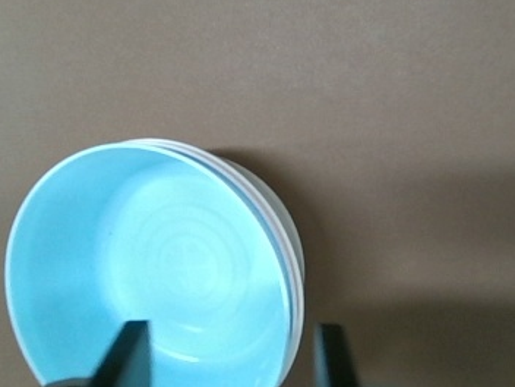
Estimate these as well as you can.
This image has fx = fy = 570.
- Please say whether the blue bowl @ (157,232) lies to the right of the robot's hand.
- no
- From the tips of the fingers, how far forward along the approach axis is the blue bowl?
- 3.5 inches
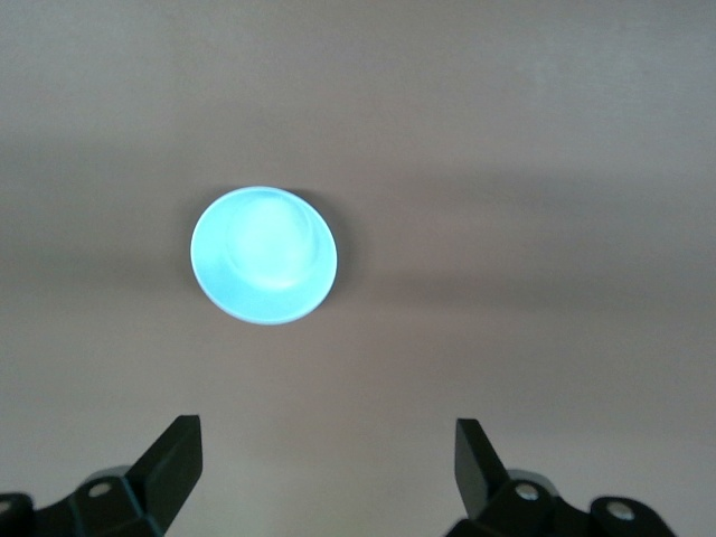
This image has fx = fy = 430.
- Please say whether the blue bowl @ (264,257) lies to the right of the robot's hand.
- no
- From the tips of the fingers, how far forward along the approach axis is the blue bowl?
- 9.7 inches
